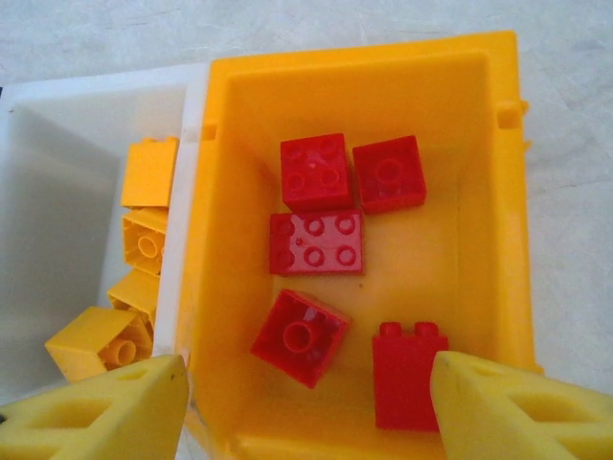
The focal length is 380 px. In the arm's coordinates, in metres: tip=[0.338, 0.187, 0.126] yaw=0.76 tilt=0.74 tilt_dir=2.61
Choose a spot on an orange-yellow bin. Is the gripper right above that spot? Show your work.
Orange-yellow bin: at (447, 259)
Spot straight below the gripper: (358, 347)
Error right in the image ≈ 0.048 m
Error up in the image ≈ 0.044 m
Image right, in the arm's axes = (cos(yaw), sin(yaw)) = (cos(0.76), sin(0.76)) = (0.725, 0.689)
Image up, in the arm's axes = (-sin(yaw), cos(yaw)) = (-0.689, 0.725)
Move = error right · image right + error up · image up = 0.048 · (0.725, 0.689) + 0.044 · (-0.689, 0.725) = (0.004, 0.065) m
New position = tip + move = (0.338, 0.187) + (0.004, 0.065) = (0.342, 0.252) m
Length of the move = √(0.004² + 0.065²) = 0.065 m
Lined up (within 0.02 m)? 0.065 ≥ 0.02, so no
